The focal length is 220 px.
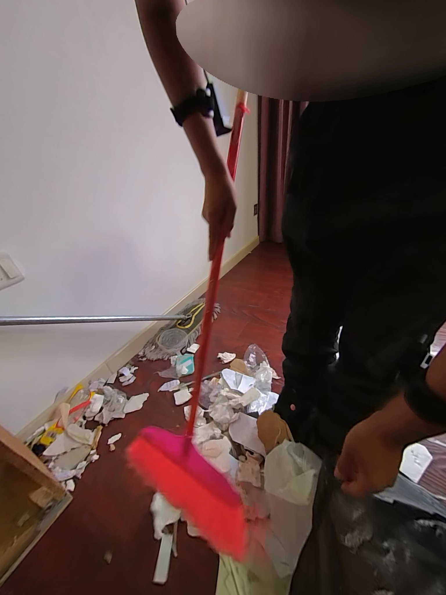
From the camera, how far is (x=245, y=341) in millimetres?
1022

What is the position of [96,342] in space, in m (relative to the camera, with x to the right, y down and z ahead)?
(-0.504, 0.179, 0.858)

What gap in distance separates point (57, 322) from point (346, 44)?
885mm

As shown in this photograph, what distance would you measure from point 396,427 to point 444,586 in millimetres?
309

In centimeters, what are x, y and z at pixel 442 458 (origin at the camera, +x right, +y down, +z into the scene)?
(58.9, 43.2, 57.8)

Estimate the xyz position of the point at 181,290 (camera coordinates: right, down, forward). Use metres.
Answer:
(-0.224, -0.040, 1.166)

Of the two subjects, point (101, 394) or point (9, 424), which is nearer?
point (9, 424)

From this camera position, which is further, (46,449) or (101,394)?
(101,394)

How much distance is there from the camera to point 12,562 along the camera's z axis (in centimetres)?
48.1

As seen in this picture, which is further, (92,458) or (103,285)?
(103,285)

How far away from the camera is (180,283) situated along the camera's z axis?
1.167 m

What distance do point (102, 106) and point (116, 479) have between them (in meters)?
1.224

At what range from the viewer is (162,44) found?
32.0 centimetres

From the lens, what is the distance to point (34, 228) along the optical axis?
0.631m

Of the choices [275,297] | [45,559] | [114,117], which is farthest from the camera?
[275,297]

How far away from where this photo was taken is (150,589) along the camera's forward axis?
1.467ft

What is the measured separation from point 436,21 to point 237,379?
2.774ft

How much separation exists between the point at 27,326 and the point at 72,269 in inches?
9.17

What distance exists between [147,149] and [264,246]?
54.83 inches

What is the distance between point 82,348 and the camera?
0.801 m

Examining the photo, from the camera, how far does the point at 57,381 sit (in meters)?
0.722

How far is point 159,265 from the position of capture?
1086 mm

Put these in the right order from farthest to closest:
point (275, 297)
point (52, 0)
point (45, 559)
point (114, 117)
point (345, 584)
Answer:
point (275, 297) > point (114, 117) > point (52, 0) > point (45, 559) > point (345, 584)
